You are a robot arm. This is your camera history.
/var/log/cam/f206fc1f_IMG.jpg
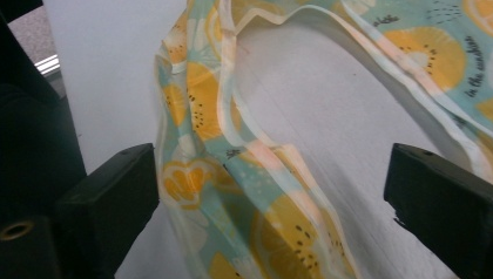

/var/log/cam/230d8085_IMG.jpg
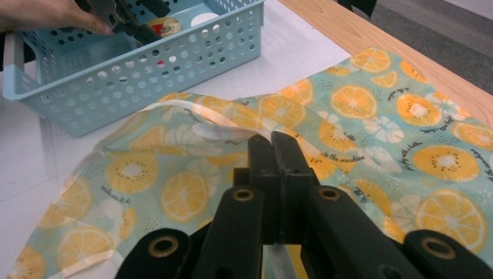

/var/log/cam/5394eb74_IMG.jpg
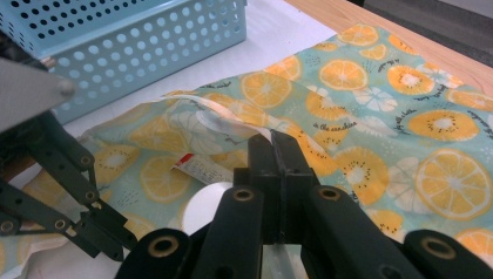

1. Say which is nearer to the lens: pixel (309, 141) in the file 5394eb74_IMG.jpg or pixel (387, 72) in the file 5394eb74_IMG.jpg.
It looks like pixel (309, 141) in the file 5394eb74_IMG.jpg is nearer.
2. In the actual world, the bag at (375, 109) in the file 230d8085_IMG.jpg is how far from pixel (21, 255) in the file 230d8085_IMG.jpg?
roughly 0.371 m
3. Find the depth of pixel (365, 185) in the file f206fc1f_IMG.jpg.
Looks like 0.120 m.
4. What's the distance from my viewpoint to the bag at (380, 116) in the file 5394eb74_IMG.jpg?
Looks like 0.237 m.
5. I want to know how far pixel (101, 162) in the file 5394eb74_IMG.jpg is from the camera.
Pixel (101, 162) in the file 5394eb74_IMG.jpg sits about 0.251 m away.
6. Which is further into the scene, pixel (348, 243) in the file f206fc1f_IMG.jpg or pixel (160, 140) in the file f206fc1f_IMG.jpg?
I think pixel (160, 140) in the file f206fc1f_IMG.jpg.
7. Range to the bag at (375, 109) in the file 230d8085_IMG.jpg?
Approximately 0.284 m.
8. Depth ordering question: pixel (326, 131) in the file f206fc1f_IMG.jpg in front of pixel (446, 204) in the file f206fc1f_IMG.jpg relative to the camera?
No.
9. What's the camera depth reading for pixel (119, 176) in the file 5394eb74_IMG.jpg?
Pixel (119, 176) in the file 5394eb74_IMG.jpg sits about 0.244 m away.
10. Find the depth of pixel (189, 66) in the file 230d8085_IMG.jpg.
About 0.312 m.
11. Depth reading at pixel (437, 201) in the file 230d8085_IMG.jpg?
That's 0.201 m.
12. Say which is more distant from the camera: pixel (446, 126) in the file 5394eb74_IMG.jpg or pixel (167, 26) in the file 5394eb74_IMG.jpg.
Pixel (167, 26) in the file 5394eb74_IMG.jpg is the more distant one.
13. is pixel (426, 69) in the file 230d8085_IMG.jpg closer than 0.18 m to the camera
No.
